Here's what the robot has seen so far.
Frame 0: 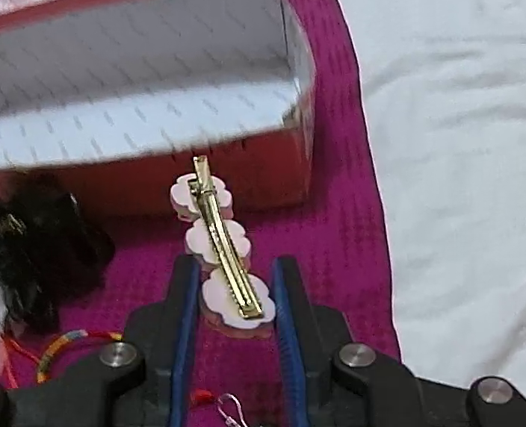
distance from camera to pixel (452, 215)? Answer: About 21.3 centimeters.
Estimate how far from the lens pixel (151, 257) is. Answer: About 22.7 centimeters.
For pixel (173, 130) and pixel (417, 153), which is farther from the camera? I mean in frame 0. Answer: Pixel (173, 130).
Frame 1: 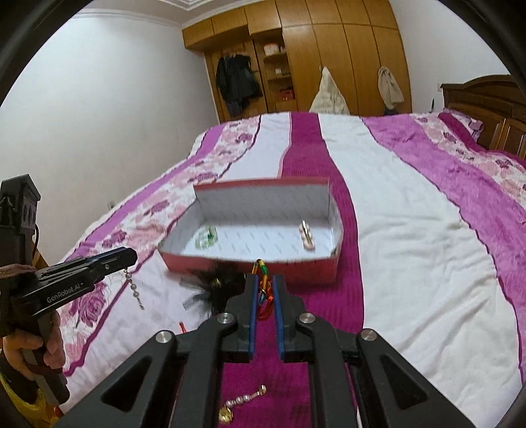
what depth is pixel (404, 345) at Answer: About 14.9 centimeters.
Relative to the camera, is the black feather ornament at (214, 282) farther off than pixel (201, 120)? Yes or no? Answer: No.
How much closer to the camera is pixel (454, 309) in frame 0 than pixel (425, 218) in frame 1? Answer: 12.5 centimeters.
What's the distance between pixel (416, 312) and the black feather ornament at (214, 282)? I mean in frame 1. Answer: About 25.4 centimeters.
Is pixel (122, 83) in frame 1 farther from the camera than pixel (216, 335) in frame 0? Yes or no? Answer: Yes.
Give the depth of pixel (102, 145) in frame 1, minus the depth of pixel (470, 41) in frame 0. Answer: 88.3 centimeters.
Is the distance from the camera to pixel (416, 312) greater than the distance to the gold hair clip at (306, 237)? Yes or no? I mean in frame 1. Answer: No.
